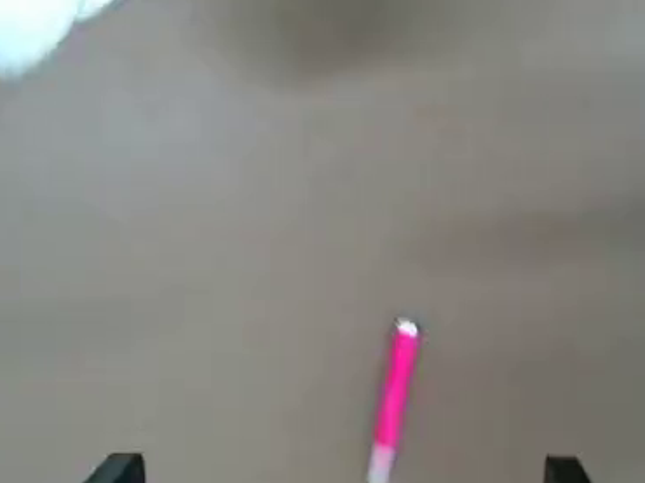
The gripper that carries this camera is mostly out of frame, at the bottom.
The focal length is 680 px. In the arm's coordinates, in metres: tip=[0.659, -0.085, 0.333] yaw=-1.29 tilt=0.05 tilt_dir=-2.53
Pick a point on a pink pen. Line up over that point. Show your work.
Pink pen: at (393, 401)
Where the gripper would land: (373, 235)
Error right in the picture: about 0.014 m
Error up in the picture: about -0.123 m
Picture right, in the arm's axes = (cos(yaw), sin(yaw)) = (cos(-1.29), sin(-1.29)) = (0.277, -0.961)
Picture up, in the arm's axes = (-sin(yaw), cos(yaw)) = (0.961, 0.277)
Move = error right * picture right + error up * picture up = 0.014 * (0.277, -0.961) + (-0.123) * (0.961, 0.277) = (-0.114, -0.048) m
New position = tip + move = (0.659, -0.085) + (-0.114, -0.048) = (0.545, -0.133) m
Length of the move = sqrt((-0.114)^2 + (-0.048)^2) = 0.124 m
Already lined up (within 0.02 m)? 0.124 >= 0.02, so no
